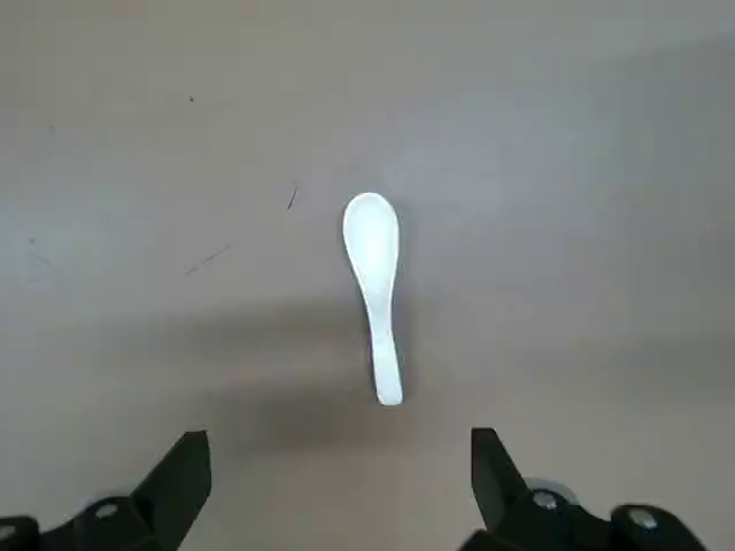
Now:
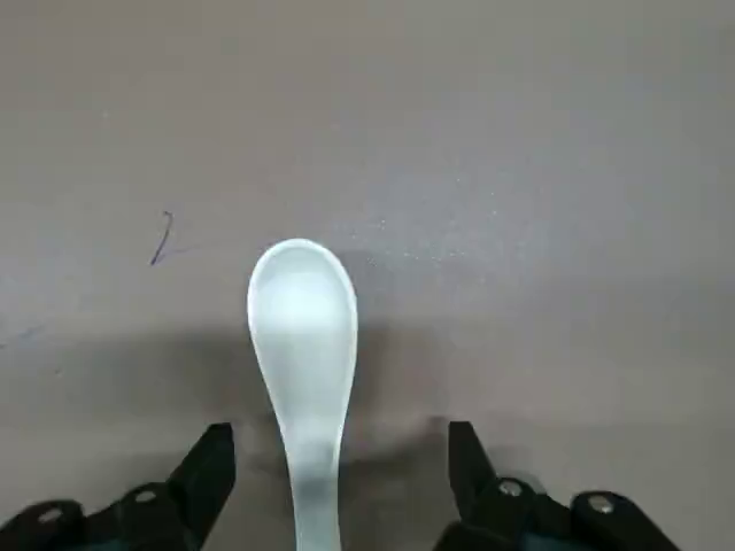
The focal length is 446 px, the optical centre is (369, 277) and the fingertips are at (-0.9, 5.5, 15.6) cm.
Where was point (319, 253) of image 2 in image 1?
[378, 200]
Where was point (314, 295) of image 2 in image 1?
[378, 226]
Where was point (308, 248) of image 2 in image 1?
[373, 198]
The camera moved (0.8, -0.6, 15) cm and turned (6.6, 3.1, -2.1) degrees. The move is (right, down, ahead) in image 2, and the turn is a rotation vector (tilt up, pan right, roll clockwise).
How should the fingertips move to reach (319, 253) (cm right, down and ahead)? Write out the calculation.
Match in image 1: (378, 200)
Lens distortion: small
Corrected for the turn = (378, 200) rotated by (-6.6, -3.1, 2.1) degrees = (356, 252)
Disparity in x = 356 − 319 = 37 px
Pixels from centre = 356 − 369 = -13 px
Depth = (focal length × move right − pixels from centre × move ahead) / disparity = (446 × 0.8 − (-13) × 15) / 37 = (356.8 − (-195)) / 37 = 551.8 / 37 = 14.9 cm
Right of the camera = (x − centre x) × depth / focal length = (319 − 369) × 14.9 / 446 = -1.7 cm
Down from the camera = (y − centre y) × depth / focal length = (253 − 277) × 14.9 / 446 = -0.8 cm
From the fingertips = (right, down, depth) − fingertips = (-1.7, -0.8, 14.9) − (-0.9, 5.5, 15.6) = (-0.8, -6.3, -0.7) cm
Between the fingers? no
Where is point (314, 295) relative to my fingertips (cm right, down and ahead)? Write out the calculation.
Match in image 1: (378, 226)
Lens distortion: small
Corrected for the turn = (378, 226) rotated by (-6.6, -3.1, 2.1) degrees = (355, 278)
Disparity in x = 355 − 314 = 41 px
Pixels from centre = 355 − 369 = -14 px
Depth = (focal length × move right − pixels from centre × move ahead) / disparity = (446 × 0.8 − (-14) × 15) / 41 = (356.8 − (-210)) / 41 = 566.8 / 41 = 13.8 cm
Right of the camera = (x − centre x) × depth / focal length = (314 − 369) × 13.8 / 446 = -1.7 cm
Down from the camera = (y − centre y) × depth / focal length = (295 − 277) × 13.8 / 446 = 0.6 cm
From the fingertips = (right, down, depth) − fingertips = (-1.7, 0.6, 13.8) − (-0.9, 5.5, 15.6) = (-0.8, -4.9, -1.8) cm
Between the fingers? no
